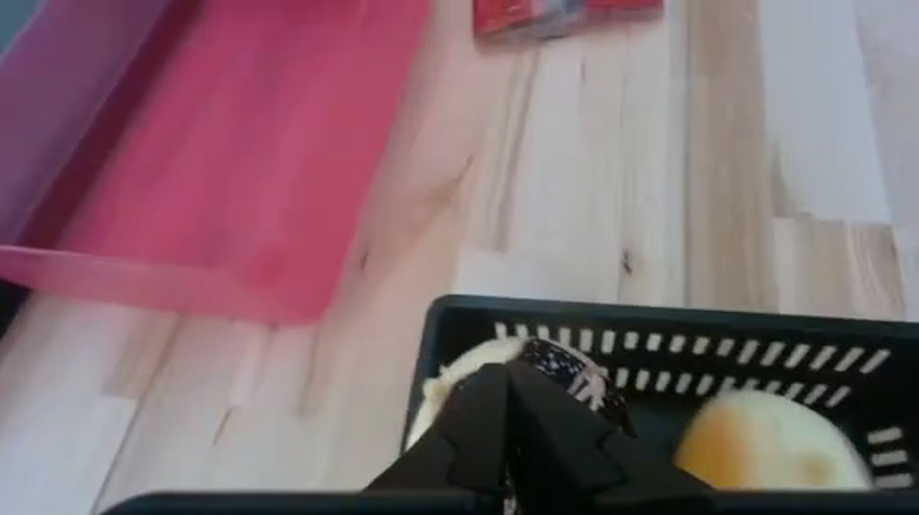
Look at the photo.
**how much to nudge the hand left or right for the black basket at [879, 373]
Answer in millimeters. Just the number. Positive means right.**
+114

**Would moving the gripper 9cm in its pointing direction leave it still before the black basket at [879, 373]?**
nope

